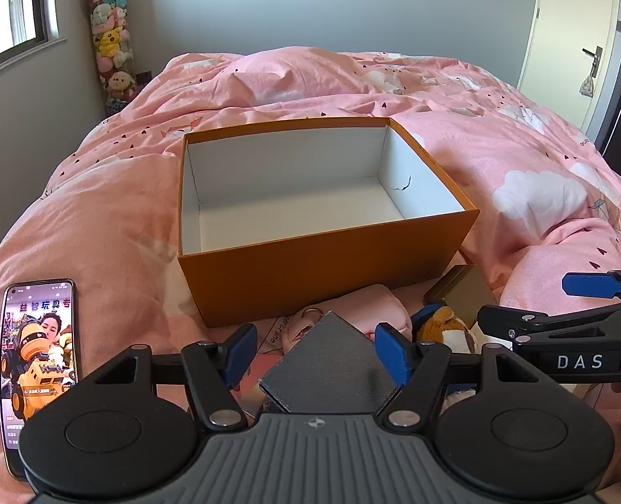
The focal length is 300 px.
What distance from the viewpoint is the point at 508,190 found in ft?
1.094

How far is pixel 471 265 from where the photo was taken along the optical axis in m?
0.298

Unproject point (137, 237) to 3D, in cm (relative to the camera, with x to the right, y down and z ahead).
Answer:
(-18.4, -1.6, 28.6)

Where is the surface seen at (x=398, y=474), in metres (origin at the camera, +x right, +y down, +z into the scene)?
(0.016, 0.040, 0.043)

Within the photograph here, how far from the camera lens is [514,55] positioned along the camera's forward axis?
5.544ft

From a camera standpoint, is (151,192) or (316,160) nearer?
(151,192)

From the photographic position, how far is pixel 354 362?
18.5cm

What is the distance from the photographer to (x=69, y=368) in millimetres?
147

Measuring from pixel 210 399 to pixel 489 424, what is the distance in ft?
0.217

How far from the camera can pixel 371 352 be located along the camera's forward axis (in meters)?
0.188

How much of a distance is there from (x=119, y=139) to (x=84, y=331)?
48.7cm

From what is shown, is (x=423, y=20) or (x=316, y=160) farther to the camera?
(x=423, y=20)

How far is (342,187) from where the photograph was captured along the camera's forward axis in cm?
46.9

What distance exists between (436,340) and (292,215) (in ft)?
0.855

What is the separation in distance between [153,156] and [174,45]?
6.108 ft

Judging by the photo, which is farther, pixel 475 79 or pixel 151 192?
pixel 475 79

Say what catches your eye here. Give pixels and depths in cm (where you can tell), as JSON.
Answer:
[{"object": "pink quilt", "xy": [518, 156], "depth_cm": 36.1}, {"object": "phone", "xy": [40, 368]}, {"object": "flat grey square case", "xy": [329, 372], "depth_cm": 18.2}]

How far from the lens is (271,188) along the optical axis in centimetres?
45.4
